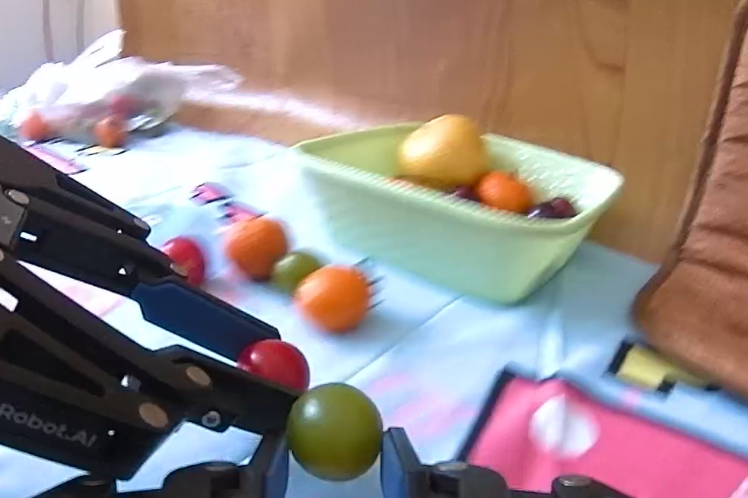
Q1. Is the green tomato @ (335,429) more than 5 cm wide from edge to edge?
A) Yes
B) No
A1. B) No

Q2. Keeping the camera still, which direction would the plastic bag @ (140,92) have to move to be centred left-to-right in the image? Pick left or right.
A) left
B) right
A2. B) right

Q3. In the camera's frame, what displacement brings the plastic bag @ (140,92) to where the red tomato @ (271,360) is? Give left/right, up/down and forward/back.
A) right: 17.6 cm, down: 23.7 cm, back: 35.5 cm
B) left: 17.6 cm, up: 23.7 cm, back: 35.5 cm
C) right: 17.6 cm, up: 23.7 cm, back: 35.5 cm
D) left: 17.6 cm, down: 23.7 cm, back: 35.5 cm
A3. A) right: 17.6 cm, down: 23.7 cm, back: 35.5 cm

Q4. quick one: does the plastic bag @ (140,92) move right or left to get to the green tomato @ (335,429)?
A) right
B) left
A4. A) right

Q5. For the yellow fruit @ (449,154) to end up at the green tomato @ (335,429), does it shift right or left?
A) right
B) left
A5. B) left

